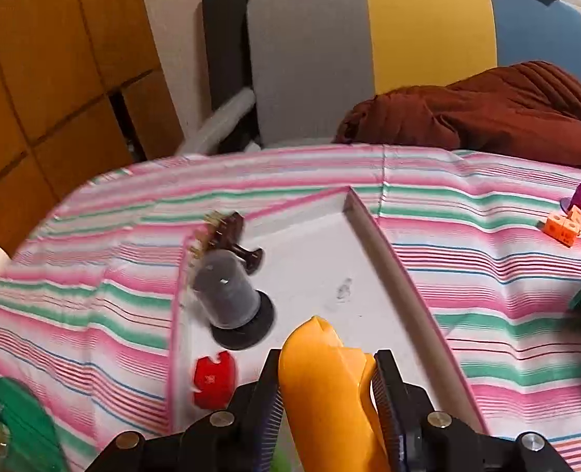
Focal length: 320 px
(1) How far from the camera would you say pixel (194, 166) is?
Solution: 53.9 centimetres
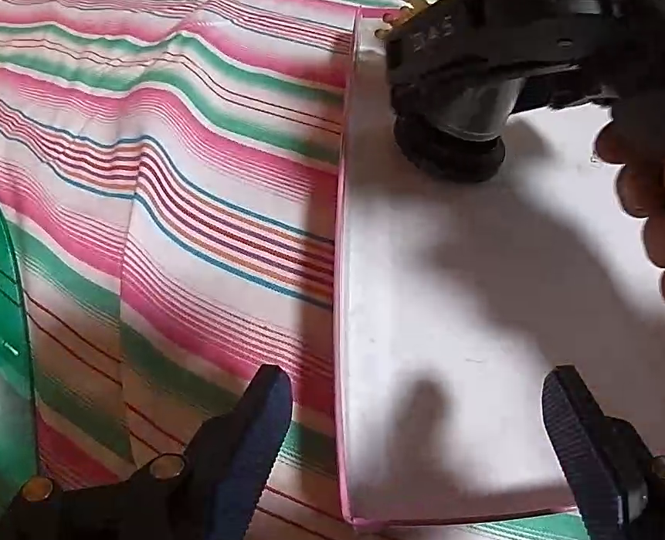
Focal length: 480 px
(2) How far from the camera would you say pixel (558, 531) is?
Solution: 12.9 centimetres
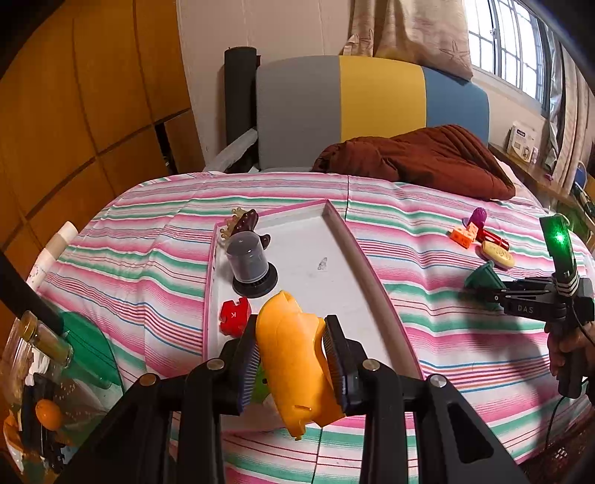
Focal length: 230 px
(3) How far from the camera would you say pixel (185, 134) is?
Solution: 107.2 centimetres
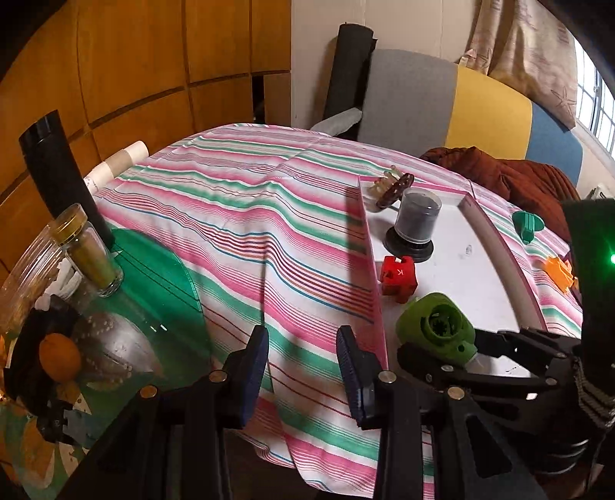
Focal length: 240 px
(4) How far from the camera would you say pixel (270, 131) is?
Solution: 53.4 centimetres
